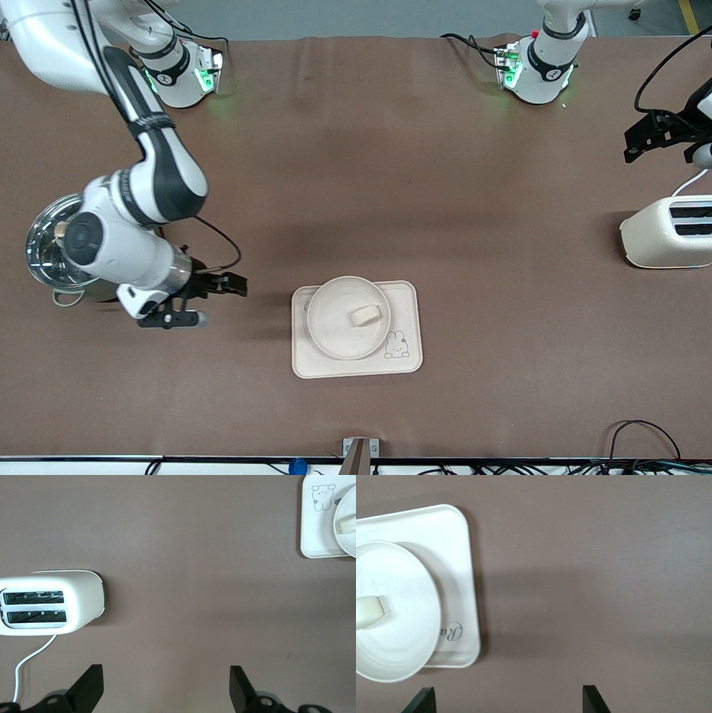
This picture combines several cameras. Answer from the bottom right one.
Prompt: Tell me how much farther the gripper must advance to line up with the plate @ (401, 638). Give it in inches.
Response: It's 8.3 inches.

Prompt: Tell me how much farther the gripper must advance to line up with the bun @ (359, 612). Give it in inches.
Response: It's 7.5 inches.

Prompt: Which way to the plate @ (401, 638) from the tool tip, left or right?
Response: Left, judging by the image.

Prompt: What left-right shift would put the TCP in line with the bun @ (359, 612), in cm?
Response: Roughly 22.2 centimetres left.

